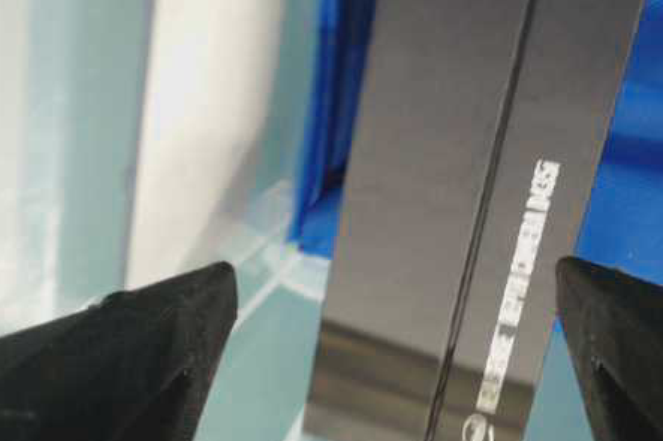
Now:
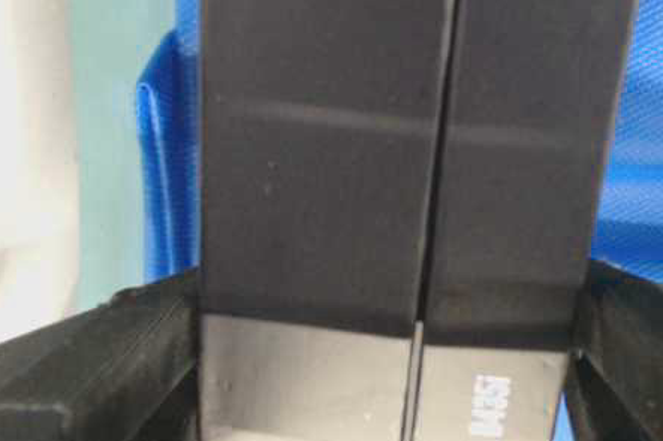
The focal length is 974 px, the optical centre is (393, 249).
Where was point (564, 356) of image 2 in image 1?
moved
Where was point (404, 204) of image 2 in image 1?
[518, 32]
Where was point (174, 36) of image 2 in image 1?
out of view
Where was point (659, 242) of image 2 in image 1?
out of view
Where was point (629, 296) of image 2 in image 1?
on the gripper
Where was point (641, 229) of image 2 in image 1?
out of view
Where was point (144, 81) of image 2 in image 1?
out of view
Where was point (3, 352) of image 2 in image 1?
on the gripper
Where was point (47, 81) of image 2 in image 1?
out of view
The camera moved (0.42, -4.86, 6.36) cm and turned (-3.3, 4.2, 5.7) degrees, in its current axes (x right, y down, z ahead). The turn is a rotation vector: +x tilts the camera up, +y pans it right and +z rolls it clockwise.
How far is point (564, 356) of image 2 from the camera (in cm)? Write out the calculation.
Same point in image 1: it moved, so can't triangulate
Depth by eye ≈ 13.0 cm
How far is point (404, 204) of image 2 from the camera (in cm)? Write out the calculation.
Same point in image 1: (518, 32)
Lens distortion: small
Corrected for the turn = (518, 32) rotated by (3.3, -4.2, -5.7) degrees = (422, -34)
Disparity in y = -34 - 204 = -238 px
Pixels from centre = -34 - 249 = -283 px
Depth = (focal length * move down - pixels from centre * move ahead) / disparity = (974 * (-4.86) - (-283) * 6.36) / (-238) = (-4733.64 - (-1799.88)) / (-238) = -2933.76 / (-238) = 12.3 cm
